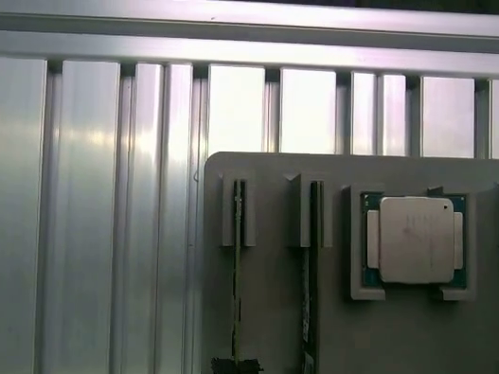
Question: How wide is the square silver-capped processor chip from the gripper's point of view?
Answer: about 3.8 cm

